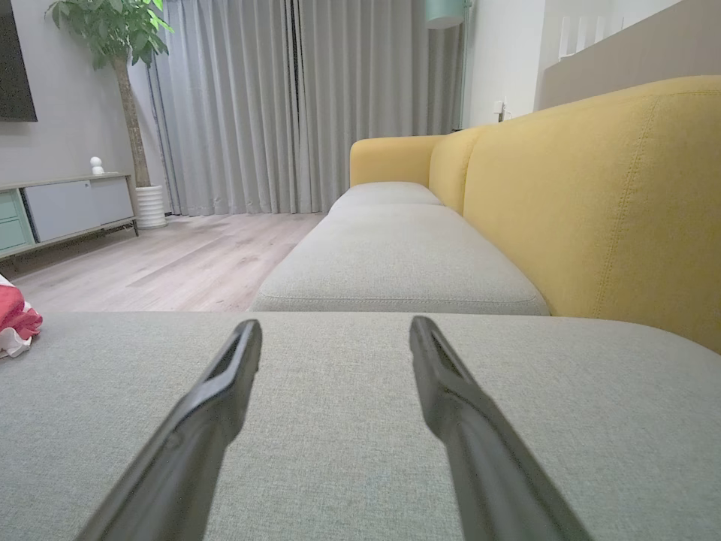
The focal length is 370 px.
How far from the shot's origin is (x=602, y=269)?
23.80 inches

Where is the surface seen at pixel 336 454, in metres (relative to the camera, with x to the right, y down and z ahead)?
(-0.017, 0.129, 0.248)

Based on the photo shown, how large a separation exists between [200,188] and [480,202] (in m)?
3.324

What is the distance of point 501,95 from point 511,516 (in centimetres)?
250.4

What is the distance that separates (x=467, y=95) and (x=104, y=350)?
333.6 cm

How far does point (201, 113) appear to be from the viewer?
12.005ft

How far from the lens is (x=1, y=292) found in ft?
1.301

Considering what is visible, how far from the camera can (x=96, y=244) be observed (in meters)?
2.657

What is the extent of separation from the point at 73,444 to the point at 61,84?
338.4cm

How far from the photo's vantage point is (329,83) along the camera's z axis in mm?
3529

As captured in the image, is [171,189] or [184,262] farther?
[171,189]

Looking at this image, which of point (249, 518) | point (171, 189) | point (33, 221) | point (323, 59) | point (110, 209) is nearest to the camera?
point (249, 518)

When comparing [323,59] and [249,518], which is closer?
[249,518]

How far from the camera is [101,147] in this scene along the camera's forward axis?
2941 mm

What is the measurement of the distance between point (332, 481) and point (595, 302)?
0.561 m

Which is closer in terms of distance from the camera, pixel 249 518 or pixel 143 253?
pixel 249 518

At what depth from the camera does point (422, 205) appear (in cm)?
157.5

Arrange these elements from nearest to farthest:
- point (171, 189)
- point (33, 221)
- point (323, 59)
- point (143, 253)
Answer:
point (33, 221), point (143, 253), point (323, 59), point (171, 189)

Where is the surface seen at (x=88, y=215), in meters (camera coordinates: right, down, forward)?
(-1.839, -0.380, 2.378)

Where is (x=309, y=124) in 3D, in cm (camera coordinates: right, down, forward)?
(-50.0, -139.7, 363.3)

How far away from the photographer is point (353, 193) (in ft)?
7.411

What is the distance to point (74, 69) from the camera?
2.683 metres

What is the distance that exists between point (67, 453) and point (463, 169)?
65.96 inches
